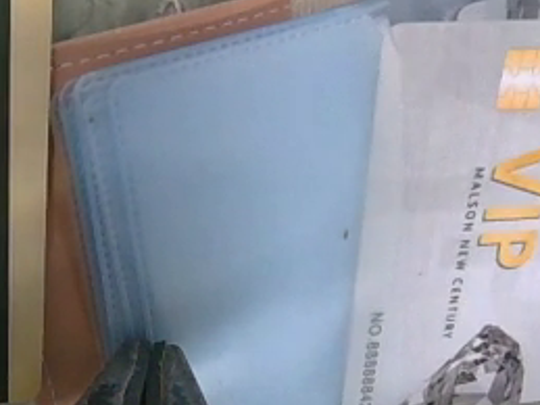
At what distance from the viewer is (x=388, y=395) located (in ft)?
0.564

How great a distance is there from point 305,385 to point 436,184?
46 millimetres

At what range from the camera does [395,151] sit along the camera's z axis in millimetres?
148

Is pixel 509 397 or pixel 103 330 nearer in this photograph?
pixel 103 330

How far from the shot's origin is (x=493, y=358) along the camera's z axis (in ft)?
0.578

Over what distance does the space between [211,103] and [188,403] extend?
0.048 meters

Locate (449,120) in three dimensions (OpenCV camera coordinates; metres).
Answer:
(0.031, -0.014, 0.148)

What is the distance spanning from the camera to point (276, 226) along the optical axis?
14.3cm

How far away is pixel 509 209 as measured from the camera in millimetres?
160

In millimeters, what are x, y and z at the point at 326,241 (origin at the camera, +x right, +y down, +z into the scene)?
(10, 7, 150)

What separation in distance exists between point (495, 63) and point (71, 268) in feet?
0.262

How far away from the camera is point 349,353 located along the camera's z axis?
163 mm

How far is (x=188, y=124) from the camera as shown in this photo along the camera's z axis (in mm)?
129

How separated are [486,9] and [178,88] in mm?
64

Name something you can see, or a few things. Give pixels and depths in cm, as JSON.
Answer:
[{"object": "VIP card", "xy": [491, 220], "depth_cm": 16.0}]

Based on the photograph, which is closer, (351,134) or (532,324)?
(351,134)

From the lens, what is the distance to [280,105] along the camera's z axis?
0.445ft

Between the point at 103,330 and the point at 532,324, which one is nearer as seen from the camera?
the point at 103,330
